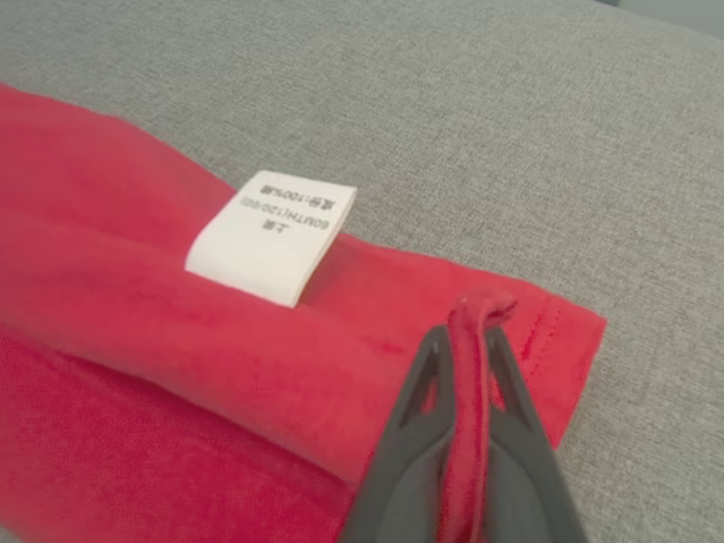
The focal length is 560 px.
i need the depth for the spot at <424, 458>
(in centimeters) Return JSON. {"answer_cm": 7.3}
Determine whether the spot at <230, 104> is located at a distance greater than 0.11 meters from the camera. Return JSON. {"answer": true}
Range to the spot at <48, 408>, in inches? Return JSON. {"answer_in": 5.9}
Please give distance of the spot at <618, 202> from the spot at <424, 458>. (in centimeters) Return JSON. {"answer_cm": 14.8}
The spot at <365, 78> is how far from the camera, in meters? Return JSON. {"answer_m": 0.238}
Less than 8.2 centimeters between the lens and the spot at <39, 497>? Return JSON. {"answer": false}
